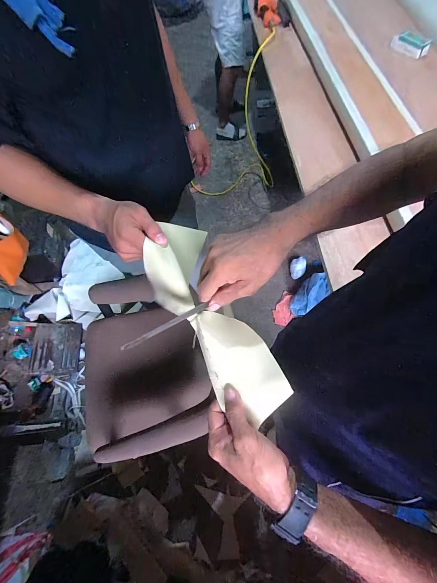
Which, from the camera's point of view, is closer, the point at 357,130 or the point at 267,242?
the point at 267,242

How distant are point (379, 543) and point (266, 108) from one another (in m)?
2.521

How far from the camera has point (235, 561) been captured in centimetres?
97.9

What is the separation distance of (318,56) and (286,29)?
1.248 ft

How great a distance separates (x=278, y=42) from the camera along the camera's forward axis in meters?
1.348

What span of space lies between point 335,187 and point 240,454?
35.5cm

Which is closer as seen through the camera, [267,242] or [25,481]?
[267,242]

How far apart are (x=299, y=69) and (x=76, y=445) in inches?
78.96

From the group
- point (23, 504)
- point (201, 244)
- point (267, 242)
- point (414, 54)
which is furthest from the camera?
point (414, 54)

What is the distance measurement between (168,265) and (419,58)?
5.468ft

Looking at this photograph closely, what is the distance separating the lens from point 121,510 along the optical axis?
3.355 ft

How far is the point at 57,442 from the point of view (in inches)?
45.63

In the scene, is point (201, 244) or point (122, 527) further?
point (122, 527)

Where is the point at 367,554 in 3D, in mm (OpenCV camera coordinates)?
(146, 258, 231)

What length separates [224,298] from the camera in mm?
340

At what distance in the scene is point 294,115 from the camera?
1.106m

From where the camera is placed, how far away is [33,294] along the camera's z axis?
1496mm

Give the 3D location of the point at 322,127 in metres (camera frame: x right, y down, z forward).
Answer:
(0.418, -0.653, 1.107)

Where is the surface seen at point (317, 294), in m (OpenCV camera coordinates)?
(0.525, 0.026, 1.372)

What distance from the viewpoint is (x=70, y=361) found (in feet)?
4.230

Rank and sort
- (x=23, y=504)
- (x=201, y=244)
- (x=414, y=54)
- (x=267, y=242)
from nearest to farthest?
(x=267, y=242), (x=201, y=244), (x=23, y=504), (x=414, y=54)

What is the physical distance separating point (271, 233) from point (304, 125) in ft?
3.335

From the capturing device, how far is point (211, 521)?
107.1 cm
